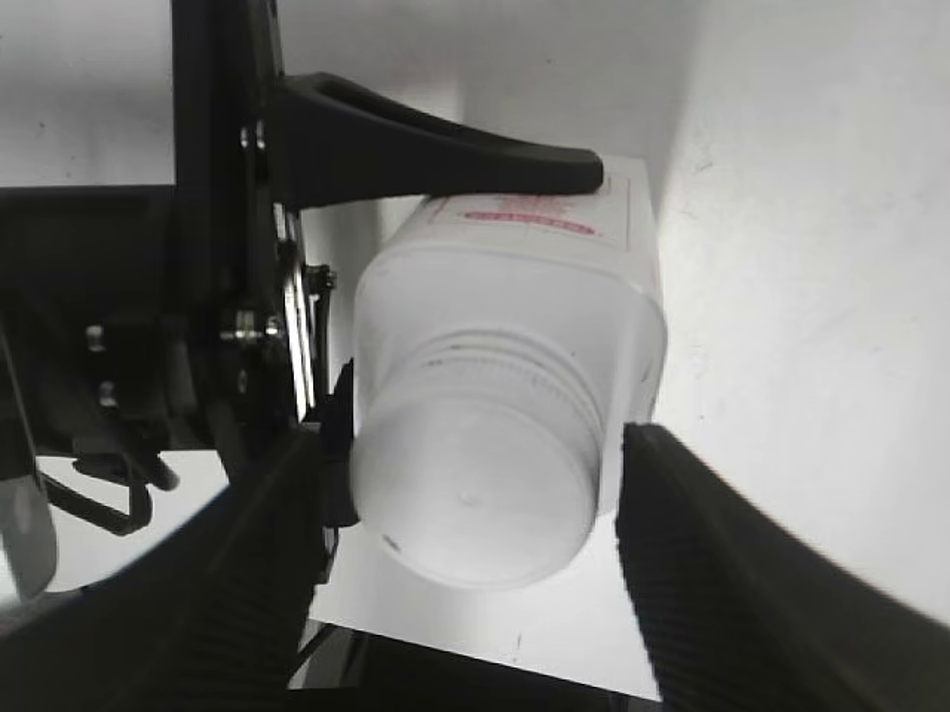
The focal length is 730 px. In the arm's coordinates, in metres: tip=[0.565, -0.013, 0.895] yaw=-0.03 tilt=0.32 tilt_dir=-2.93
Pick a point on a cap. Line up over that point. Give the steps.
Cap: at (483, 496)
Spot straight below the gripper: (471, 481)
Error right in the image ≈ 0.003 m
Error up in the image ≈ 0.002 m
Image right, in the arm's axes = (cos(yaw), sin(yaw)) = (cos(-0.03), sin(-0.03)) = (1.000, -0.030)
Image up, in the arm's axes = (-sin(yaw), cos(yaw)) = (0.030, 1.000)
Move = error right * image right + error up * image up = 0.003 * (1.000, -0.030) + 0.002 * (0.030, 1.000) = (0.003, 0.002) m
Target = tip + move = (0.565, -0.013) + (0.003, 0.002) = (0.568, -0.011) m
Distance to move = sqrt(0.003^2 + 0.002^2) = 0.004 m
Lined up before moving (within 0.02 m)? 0.004 < 0.02, so yes
